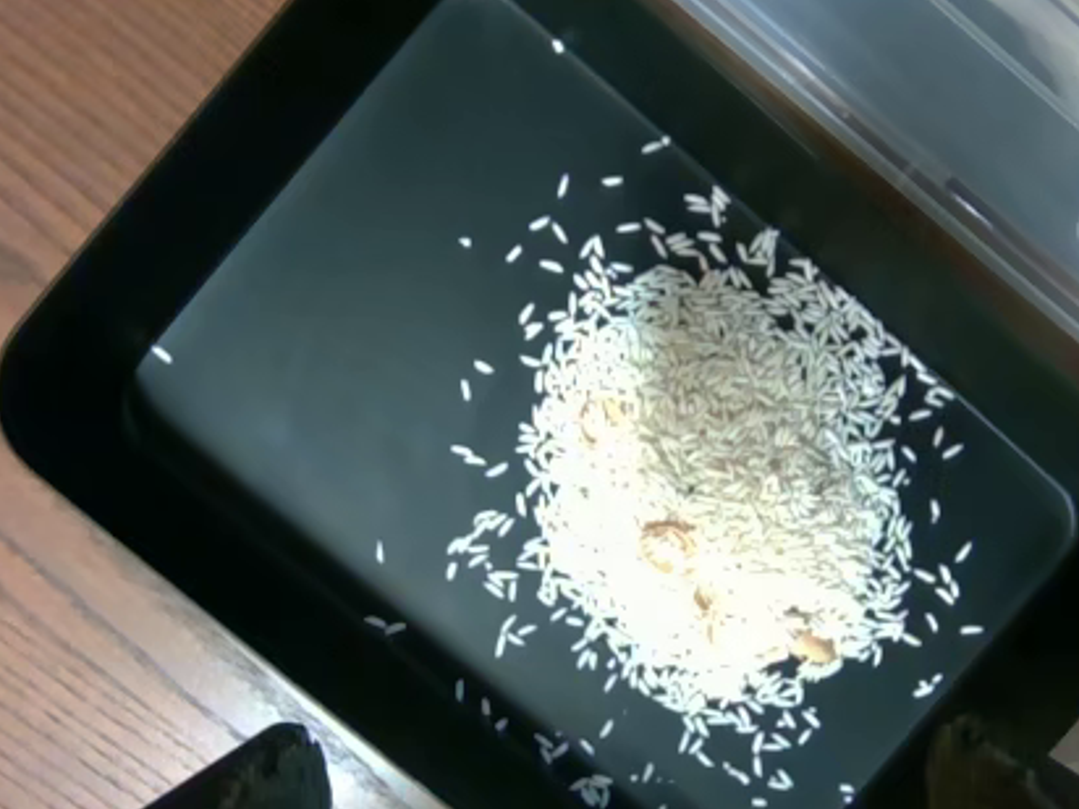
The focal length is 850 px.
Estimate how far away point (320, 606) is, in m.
0.25
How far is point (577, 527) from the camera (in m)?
0.25
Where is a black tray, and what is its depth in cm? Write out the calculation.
Position in the image: (286, 297)
Edges: (372, 739), (837, 172)
Apparent span = sqrt((837 - 372)^2 + (739 - 172)^2) = 733 px
Real span: about 19.3 cm
Distance = focal length * real span / apparent span = 850 * 19.3 / 733 = 22.4 cm
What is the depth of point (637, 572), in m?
0.25
